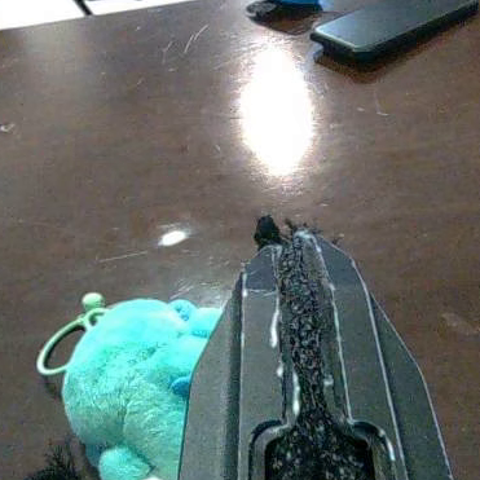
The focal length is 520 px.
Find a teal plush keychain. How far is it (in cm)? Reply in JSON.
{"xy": [127, 383], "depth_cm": 21.7}
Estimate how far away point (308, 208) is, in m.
0.33
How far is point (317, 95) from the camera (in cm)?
43.9
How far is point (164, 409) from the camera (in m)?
0.21
